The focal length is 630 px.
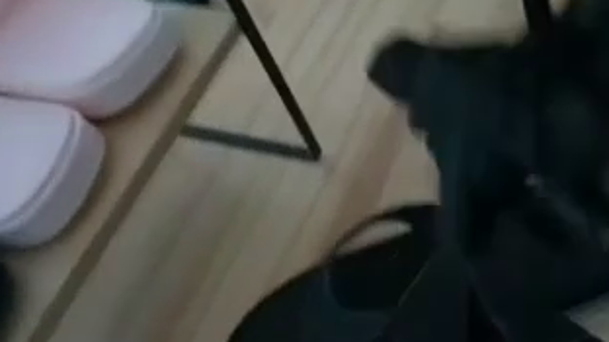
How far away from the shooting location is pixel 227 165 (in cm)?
53.7

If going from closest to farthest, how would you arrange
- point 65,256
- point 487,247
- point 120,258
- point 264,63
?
point 487,247
point 65,256
point 264,63
point 120,258

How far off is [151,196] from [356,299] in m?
0.225

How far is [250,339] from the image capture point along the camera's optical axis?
43.0 cm

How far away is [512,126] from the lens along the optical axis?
0.207 m

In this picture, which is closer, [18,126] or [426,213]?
[18,126]

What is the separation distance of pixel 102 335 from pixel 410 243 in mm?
239

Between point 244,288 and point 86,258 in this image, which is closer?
point 86,258

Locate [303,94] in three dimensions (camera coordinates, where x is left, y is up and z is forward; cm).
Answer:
(-0.1, 6.5, 55.0)

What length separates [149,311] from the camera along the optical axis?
48.3 cm

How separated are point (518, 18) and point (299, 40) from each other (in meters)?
0.199

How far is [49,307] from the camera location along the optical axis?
328mm

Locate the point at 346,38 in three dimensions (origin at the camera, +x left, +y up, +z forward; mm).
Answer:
(-39, 119, 570)

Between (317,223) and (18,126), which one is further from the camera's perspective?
(317,223)

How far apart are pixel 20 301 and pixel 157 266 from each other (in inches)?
6.87

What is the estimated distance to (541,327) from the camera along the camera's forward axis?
73 millimetres

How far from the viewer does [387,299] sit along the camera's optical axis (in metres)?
0.389

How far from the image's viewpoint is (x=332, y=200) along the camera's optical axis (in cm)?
47.6

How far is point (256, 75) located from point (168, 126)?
0.748 feet

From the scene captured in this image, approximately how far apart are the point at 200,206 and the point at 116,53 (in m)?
0.186

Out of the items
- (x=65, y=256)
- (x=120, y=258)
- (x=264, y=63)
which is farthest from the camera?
(x=120, y=258)

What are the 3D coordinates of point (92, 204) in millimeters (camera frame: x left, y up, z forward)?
(109, -18, 351)

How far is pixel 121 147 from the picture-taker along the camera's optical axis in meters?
0.367
